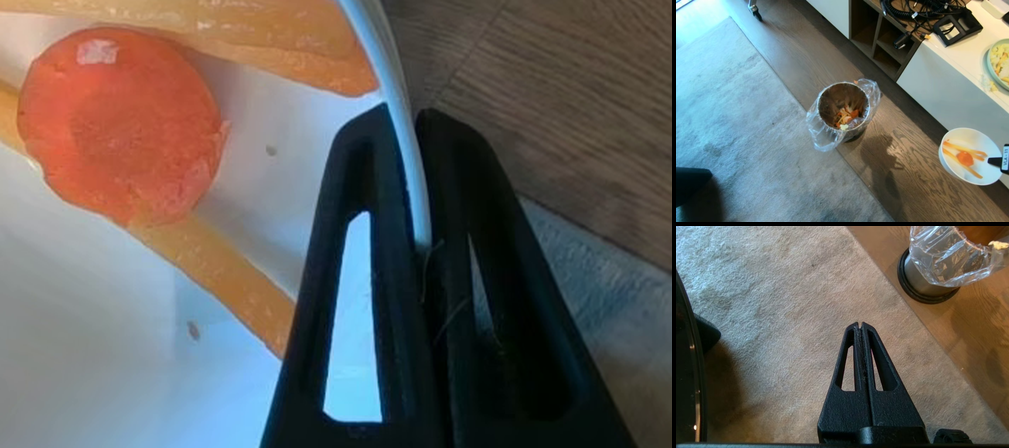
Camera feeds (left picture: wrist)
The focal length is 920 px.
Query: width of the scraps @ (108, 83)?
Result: 1.2 in.
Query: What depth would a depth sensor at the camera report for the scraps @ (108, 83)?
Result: 5.3 in.
